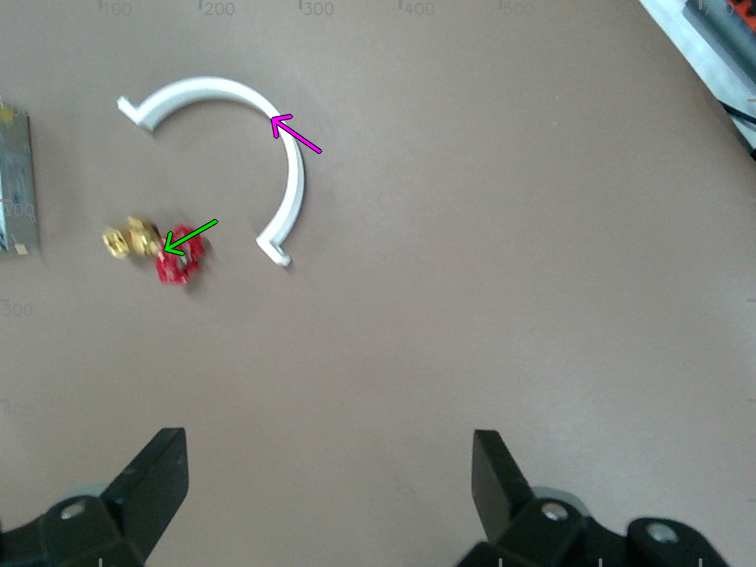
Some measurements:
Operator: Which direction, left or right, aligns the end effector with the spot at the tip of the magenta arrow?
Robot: left
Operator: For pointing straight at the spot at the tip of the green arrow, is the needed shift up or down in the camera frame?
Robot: up
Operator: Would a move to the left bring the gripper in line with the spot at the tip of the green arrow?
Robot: Yes.
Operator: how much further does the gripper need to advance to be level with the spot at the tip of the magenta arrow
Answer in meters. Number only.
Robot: 0.264
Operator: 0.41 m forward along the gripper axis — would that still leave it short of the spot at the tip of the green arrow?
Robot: No.
